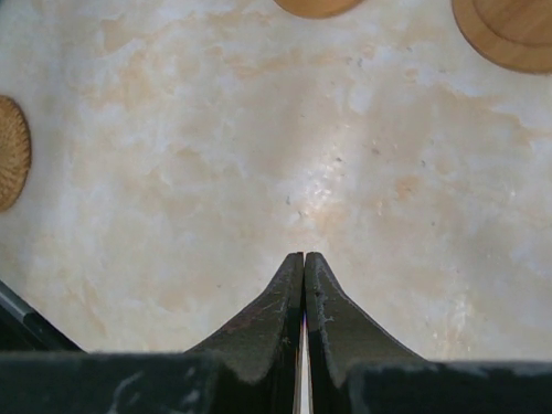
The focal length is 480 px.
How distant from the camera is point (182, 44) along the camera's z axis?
13.07 inches

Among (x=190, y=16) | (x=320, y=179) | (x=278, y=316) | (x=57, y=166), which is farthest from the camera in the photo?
(x=57, y=166)

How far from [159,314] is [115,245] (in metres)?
0.066

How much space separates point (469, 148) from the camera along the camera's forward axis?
224 millimetres

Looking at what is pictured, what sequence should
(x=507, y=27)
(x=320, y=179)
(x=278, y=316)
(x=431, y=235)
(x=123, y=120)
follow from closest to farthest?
(x=278, y=316)
(x=507, y=27)
(x=431, y=235)
(x=320, y=179)
(x=123, y=120)

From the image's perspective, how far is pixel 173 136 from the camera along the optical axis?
336mm

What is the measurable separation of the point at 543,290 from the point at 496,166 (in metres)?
0.061

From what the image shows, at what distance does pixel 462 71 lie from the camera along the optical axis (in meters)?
0.225

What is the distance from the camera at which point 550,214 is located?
0.669 ft

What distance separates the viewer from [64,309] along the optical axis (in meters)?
0.407

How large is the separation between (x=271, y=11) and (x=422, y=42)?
0.331 ft

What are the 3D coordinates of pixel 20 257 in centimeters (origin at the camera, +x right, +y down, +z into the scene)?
(-22.5, 4.5, 44.3)

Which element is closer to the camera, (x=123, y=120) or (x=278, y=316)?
(x=278, y=316)

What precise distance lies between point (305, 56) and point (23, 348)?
34.6 centimetres

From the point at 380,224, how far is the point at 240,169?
100mm

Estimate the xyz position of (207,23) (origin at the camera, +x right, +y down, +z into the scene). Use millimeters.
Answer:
(-45, -122, 320)

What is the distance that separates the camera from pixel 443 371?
3.2 centimetres

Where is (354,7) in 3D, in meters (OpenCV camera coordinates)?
(0.044, -0.111, 0.258)

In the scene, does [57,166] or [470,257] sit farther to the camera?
[57,166]

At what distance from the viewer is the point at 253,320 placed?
0.091 metres

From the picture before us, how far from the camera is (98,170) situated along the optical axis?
38.3 cm

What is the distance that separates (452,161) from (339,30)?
0.099m
